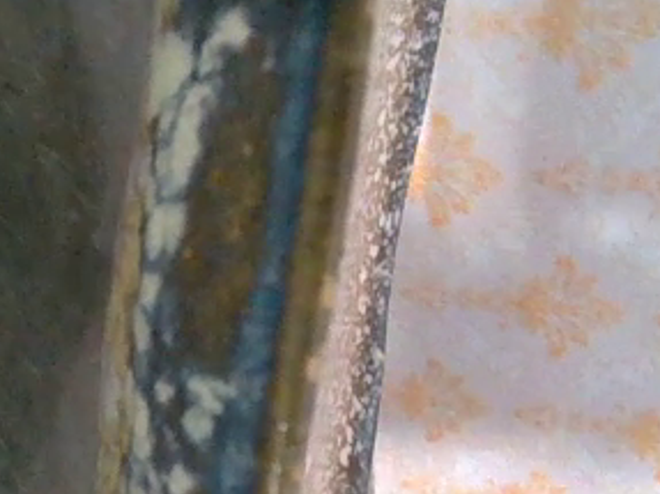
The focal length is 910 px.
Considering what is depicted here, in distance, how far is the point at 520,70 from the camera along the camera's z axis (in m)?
0.432

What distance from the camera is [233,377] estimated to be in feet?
0.169

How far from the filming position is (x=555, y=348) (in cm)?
49.5

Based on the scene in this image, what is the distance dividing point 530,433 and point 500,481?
43 mm

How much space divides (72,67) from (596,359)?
1.154ft

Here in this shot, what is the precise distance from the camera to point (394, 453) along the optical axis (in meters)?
0.565

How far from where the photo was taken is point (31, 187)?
0.207m

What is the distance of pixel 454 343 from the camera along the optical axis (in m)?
0.512

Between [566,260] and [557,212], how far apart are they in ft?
0.087

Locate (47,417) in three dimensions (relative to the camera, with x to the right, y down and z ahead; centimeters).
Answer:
(-7.2, 4.3, 22.0)

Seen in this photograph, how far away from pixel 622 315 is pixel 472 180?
0.330 ft

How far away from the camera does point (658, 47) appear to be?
41.2 centimetres

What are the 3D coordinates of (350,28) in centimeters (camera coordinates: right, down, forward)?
(0.1, -1.2, 5.2)

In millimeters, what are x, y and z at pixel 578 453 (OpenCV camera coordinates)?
(136, 116, 524)

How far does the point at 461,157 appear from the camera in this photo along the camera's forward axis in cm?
46.0

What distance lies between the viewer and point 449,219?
47.7cm
